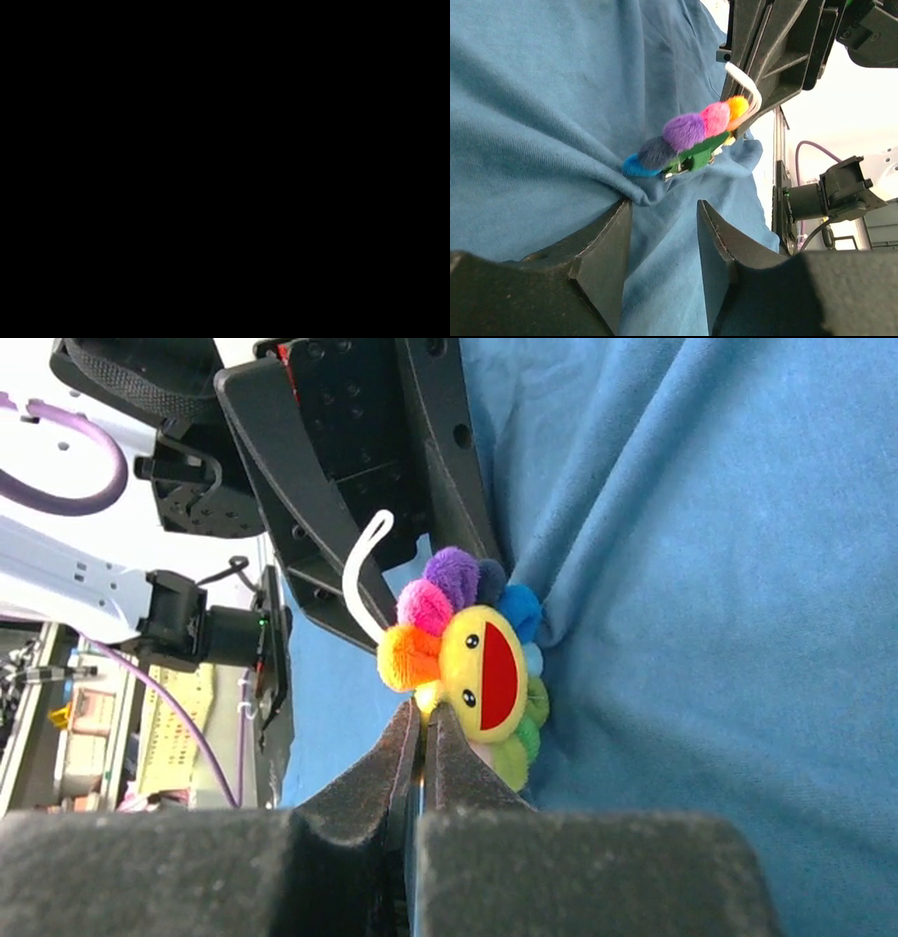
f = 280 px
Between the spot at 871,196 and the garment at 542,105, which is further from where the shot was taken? Probably the spot at 871,196.
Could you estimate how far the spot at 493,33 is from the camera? The depth is 115 mm.
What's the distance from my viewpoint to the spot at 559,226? Its depth is about 118 mm.
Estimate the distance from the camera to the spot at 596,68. I'd say 162 mm.
